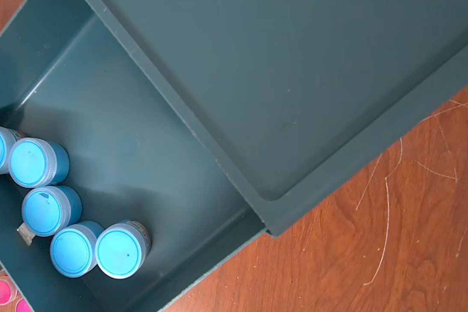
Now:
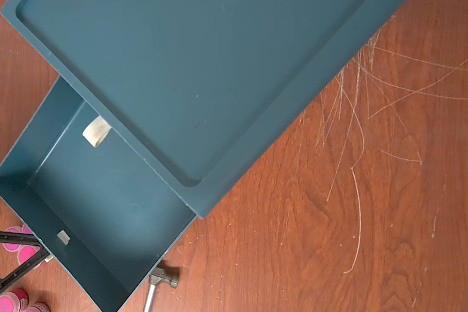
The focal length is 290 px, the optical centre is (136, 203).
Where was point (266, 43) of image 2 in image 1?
[395, 34]
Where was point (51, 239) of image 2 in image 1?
moved
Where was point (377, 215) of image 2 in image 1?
[404, 229]
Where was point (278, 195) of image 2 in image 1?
hidden
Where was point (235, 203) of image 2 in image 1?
hidden
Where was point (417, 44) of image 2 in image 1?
out of view
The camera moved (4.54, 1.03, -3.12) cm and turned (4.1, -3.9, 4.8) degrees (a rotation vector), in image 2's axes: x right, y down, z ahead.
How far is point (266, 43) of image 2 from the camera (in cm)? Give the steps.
In image 1: (395, 34)
Lens distortion: small, but non-square pixels can throw off triangulation
Depth by eye ≈ 15.2 cm
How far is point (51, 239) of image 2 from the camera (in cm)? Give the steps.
In image 1: it moved, so can't triangulate
Depth by eye ≈ 32.9 cm
